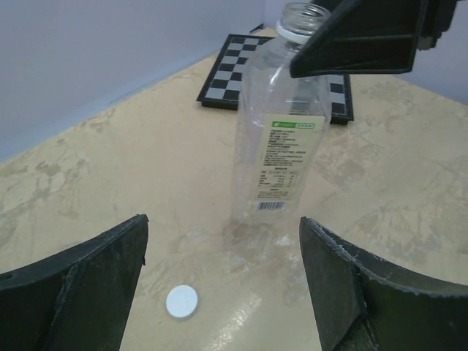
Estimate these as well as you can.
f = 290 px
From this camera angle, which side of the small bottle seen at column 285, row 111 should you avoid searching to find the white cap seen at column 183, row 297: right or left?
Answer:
right
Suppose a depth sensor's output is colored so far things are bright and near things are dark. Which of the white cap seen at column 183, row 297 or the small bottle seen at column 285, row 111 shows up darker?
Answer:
the small bottle
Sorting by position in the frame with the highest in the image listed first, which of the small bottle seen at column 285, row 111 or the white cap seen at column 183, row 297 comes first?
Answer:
the small bottle
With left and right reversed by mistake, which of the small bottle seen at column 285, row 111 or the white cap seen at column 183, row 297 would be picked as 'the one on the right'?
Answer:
the white cap
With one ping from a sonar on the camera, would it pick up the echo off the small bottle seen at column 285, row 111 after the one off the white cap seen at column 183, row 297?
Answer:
no
